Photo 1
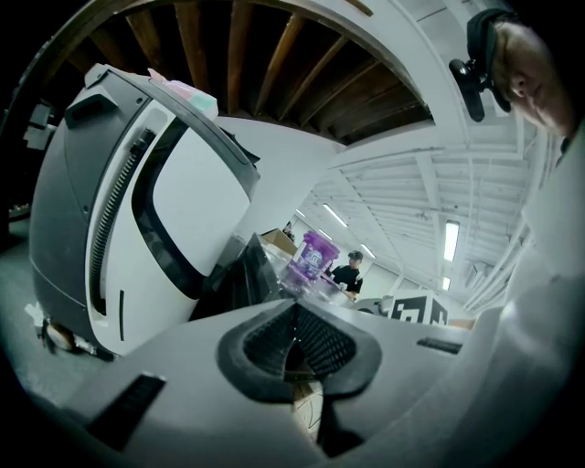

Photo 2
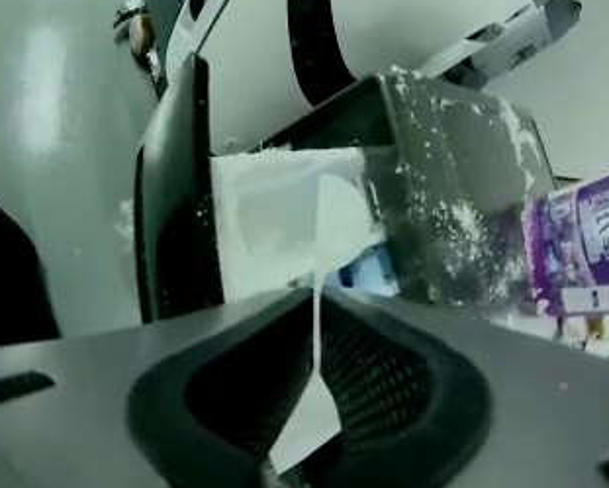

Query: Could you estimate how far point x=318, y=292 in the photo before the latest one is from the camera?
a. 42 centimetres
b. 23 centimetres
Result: a
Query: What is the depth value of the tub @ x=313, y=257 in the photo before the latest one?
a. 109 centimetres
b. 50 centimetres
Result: b
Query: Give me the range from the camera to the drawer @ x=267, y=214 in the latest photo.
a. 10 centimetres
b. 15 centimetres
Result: b
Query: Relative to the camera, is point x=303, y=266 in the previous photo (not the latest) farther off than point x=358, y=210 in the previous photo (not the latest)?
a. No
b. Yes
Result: a
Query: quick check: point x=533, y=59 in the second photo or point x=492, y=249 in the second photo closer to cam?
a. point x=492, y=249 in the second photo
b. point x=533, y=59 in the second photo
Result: a
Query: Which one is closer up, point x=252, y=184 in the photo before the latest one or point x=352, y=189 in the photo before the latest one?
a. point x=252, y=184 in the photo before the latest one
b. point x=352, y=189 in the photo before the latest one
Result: a
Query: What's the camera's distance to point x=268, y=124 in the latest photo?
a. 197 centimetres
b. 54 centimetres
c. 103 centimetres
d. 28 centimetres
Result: b
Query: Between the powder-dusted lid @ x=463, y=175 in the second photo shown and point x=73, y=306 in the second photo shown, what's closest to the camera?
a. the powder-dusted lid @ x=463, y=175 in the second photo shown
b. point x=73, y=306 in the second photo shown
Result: a
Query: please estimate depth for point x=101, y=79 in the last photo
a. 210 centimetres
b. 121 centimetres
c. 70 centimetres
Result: c
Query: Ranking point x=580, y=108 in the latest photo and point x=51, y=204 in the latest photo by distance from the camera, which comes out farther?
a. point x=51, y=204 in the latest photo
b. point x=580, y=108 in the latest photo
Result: b
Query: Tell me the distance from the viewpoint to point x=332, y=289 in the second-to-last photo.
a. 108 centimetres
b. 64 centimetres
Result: b
